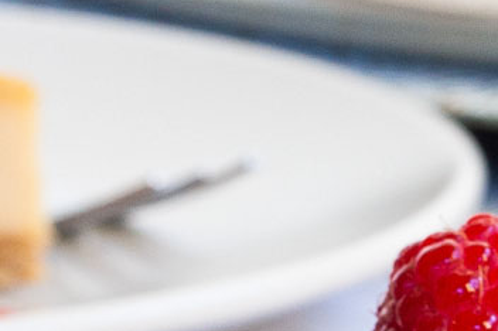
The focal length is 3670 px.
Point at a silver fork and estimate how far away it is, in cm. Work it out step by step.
Location: (143, 198)
Edge pixels: (51, 229), (249, 161)
Apparent size = sqrt((249 - 51)^2 + (229 - 161)^2) = 209 px
True size ≈ 2.8 cm
Depth = focal length * true size / apparent size = 3670 * 2.8 / 209 = 49.2 cm
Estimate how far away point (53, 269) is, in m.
0.47
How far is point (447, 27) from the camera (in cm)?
54.8
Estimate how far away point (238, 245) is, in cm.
48.2
